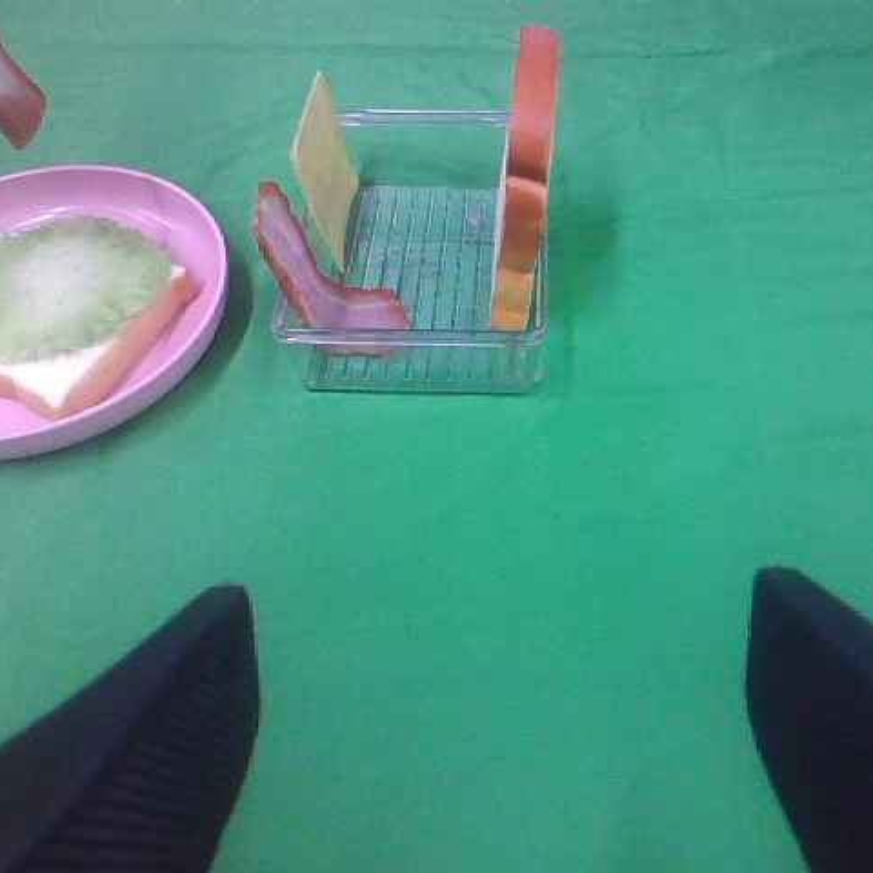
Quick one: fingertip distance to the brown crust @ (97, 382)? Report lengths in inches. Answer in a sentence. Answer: The separation between the fingertips and the brown crust @ (97, 382) measures 15.4 inches.
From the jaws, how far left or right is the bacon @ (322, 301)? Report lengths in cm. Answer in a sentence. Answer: The side-to-side move that centers the gripper on the bacon @ (322, 301) is 8.3 centimetres to the left.
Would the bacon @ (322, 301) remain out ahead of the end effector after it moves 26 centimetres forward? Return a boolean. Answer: true
